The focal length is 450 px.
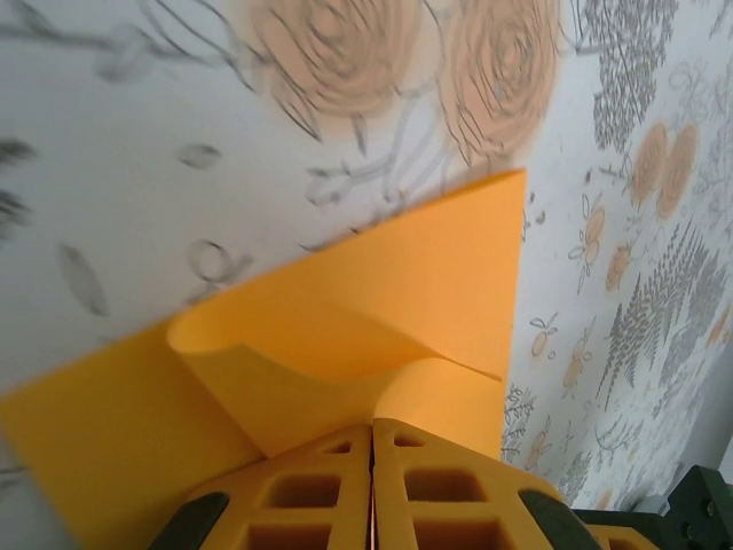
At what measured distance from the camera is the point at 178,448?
0.064m

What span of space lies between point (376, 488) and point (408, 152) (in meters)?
0.054

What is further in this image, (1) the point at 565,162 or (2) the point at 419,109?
(1) the point at 565,162

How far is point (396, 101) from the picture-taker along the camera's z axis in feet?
0.238

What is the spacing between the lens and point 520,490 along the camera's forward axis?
0.063m

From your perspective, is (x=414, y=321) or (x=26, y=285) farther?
(x=414, y=321)

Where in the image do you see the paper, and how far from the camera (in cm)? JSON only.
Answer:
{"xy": [378, 298], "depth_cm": 8.2}

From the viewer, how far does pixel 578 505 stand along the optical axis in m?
0.256

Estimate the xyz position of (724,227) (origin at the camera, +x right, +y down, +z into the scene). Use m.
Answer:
(0.248, -0.033, 0.305)

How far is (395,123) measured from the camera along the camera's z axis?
0.074 metres

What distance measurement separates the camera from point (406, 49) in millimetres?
71

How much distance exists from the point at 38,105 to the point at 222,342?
0.035 metres

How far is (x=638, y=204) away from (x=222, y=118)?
16.6 centimetres

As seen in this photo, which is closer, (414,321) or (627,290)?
(414,321)

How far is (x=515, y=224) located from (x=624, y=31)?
6.3 cm

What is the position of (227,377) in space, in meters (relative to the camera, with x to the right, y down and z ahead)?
(-0.020, 0.015, 0.066)

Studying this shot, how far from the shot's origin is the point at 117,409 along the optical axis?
2.21 inches

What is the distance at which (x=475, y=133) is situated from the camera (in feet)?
0.291
